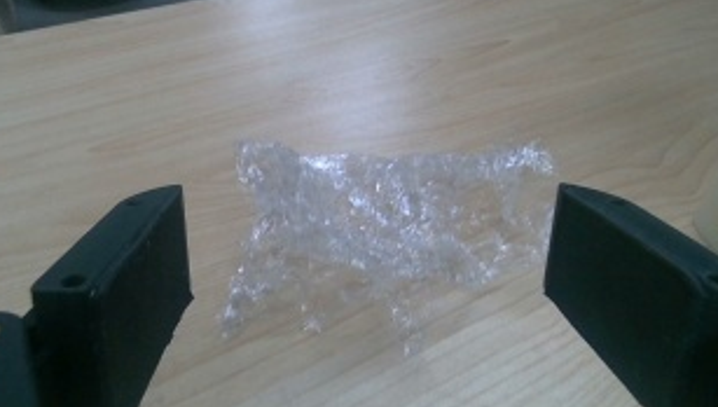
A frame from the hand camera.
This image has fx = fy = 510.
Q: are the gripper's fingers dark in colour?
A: yes, they're dark
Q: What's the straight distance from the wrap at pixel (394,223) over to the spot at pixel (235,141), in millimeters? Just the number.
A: 112
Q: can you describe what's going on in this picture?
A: a crumpled piece of clear, shiny plastic is lying on a light wood-grain surface. two dark gripper fingers reach in from the left and right sides, and nothing is being held between them.
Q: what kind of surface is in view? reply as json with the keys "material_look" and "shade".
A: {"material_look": "wood grain", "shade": "light"}
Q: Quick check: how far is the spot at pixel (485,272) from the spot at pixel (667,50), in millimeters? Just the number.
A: 310
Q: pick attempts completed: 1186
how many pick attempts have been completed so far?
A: 1186 pick attempts have been completed.
